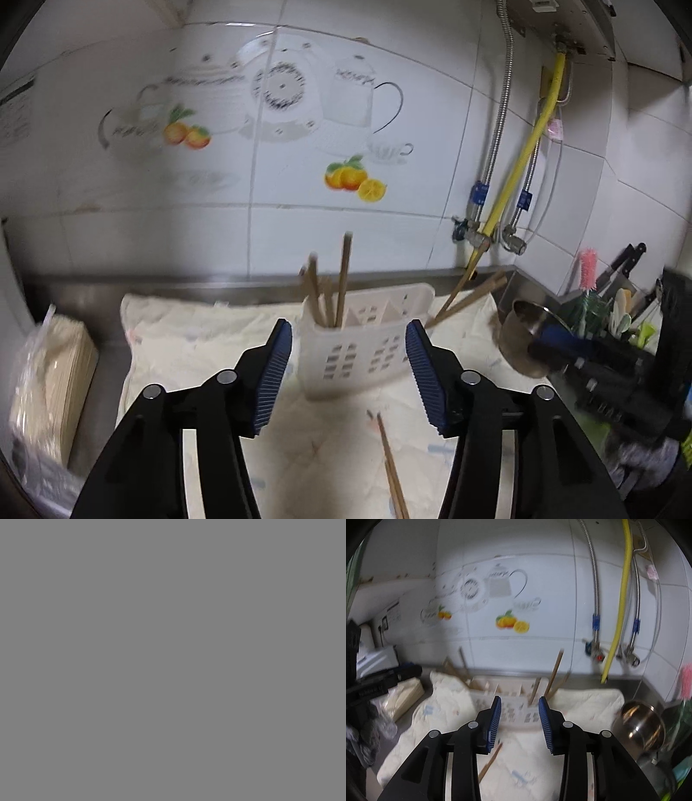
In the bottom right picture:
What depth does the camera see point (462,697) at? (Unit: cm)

approx. 46.7 centimeters

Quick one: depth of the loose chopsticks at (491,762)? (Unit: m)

approx. 0.262 meters

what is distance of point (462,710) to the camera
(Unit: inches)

approx. 16.5 inches

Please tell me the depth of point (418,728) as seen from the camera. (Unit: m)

approx. 0.325 meters

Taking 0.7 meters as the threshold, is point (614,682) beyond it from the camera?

no

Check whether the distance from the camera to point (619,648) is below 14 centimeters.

no

